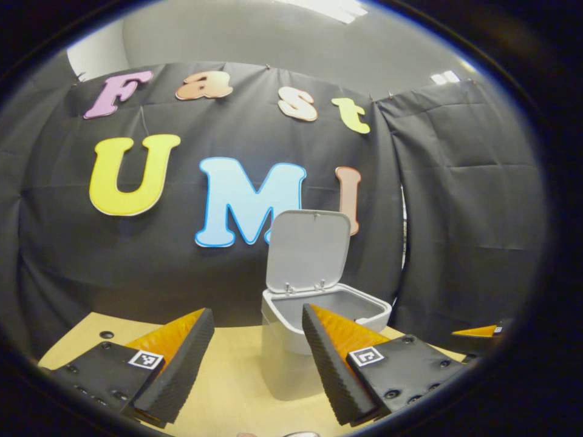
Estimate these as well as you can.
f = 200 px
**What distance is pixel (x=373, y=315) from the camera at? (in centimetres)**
33

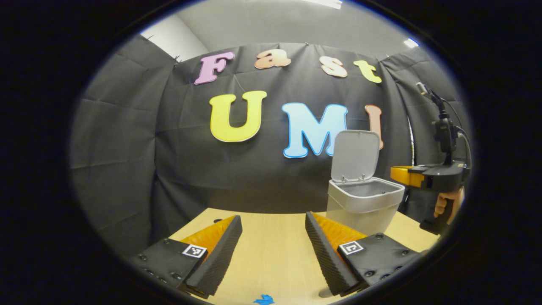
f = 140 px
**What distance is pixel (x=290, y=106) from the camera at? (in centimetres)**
68

